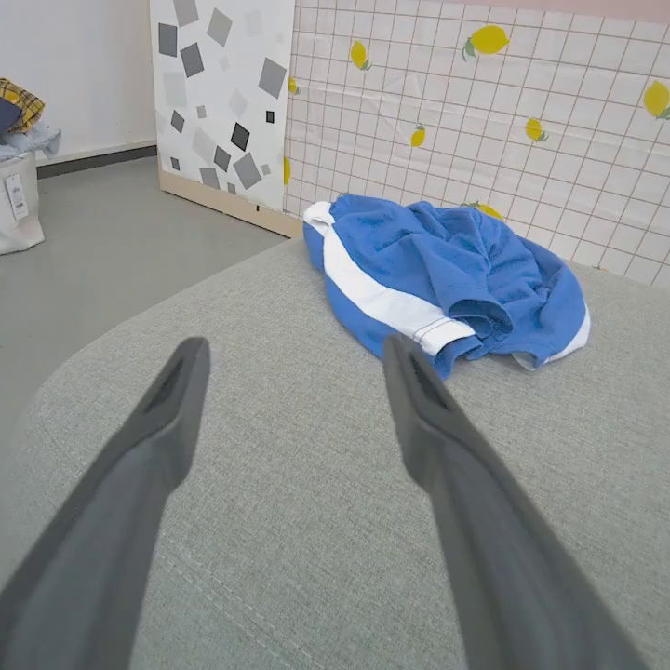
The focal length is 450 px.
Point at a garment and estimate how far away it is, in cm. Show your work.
Position in the image: (448, 275)
Opposite edges: (323, 279), (586, 305)
Size in the image = sqrt((586 - 323)^2 + (305 - 279)^2) = 264 px
Real size ≈ 19.9 cm
Depth = focal length * real size / size in the image = 450 * 19.9 / 264 = 33.9 cm
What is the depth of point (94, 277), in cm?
113.7
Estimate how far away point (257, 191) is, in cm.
134.1
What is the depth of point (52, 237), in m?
1.323
